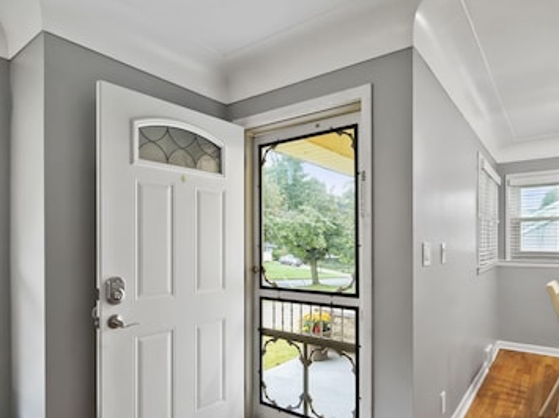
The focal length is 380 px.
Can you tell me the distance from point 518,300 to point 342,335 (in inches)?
122

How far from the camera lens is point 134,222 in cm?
198

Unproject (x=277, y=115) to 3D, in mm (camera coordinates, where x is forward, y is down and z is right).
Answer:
(2402, -551, 5)

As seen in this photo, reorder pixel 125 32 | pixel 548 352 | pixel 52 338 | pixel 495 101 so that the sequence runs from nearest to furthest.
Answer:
pixel 52 338 < pixel 125 32 < pixel 495 101 < pixel 548 352

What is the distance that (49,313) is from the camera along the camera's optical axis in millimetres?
1762

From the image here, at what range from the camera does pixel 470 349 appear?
9.41 ft

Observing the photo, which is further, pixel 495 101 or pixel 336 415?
pixel 495 101

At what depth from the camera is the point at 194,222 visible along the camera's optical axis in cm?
223

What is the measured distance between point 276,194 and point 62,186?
1224 millimetres

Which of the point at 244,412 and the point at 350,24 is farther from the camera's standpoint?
the point at 244,412

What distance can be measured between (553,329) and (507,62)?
10.2ft

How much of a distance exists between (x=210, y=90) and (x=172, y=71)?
0.28 meters

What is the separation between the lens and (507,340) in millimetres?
4153

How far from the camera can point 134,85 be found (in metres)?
2.25

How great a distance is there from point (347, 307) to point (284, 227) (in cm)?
68

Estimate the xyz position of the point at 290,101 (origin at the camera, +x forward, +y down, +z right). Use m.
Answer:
(2.36, -0.63, 0.08)

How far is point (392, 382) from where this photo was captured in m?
1.79

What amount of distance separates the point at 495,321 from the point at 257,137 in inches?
137

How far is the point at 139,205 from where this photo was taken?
2.01 metres

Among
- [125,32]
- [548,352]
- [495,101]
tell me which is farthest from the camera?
[548,352]

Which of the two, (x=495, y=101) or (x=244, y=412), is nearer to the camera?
(x=244, y=412)

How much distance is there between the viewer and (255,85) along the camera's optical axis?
254cm

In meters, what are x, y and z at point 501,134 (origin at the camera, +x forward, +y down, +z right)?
(3.91, -0.76, 2.34)
